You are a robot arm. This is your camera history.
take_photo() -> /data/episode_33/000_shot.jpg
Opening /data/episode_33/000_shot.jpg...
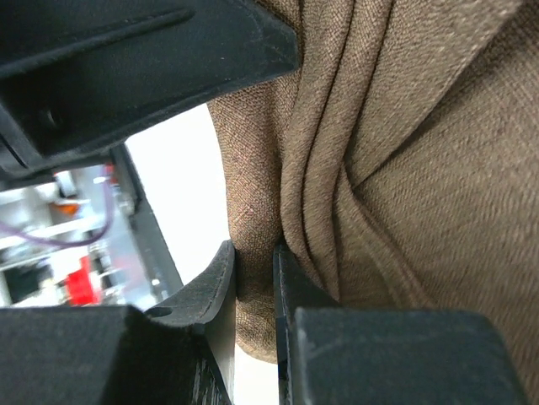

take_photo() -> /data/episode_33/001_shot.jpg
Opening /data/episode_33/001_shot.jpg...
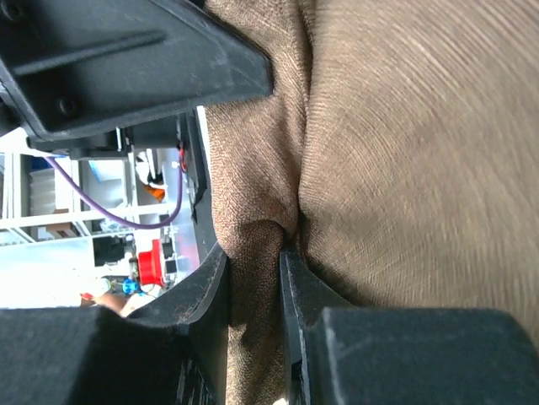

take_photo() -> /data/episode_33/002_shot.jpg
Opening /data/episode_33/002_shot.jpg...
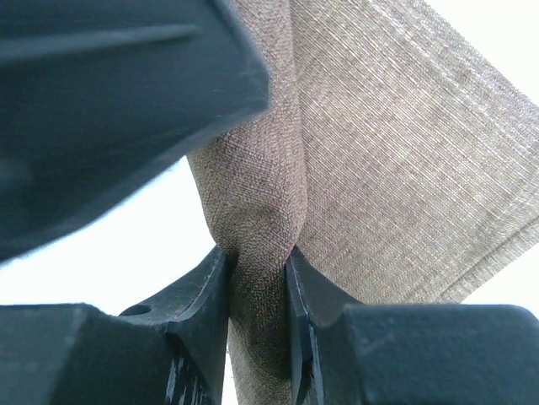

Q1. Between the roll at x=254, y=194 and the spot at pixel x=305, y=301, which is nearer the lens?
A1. The spot at pixel x=305, y=301, by the look of it.

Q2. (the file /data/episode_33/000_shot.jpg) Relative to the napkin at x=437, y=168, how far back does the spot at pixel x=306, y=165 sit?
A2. Just about 0.9 inches.

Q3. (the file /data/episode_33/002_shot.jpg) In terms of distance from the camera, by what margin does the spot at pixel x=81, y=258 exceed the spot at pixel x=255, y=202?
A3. Looks like 1.7 inches.

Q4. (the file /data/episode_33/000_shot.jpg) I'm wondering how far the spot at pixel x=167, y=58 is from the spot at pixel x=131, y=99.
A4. I'd say 0.6 inches.

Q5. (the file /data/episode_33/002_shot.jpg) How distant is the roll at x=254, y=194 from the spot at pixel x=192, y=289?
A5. Approximately 1.7 inches.

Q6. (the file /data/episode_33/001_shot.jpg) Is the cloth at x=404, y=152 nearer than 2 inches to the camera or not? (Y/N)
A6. N

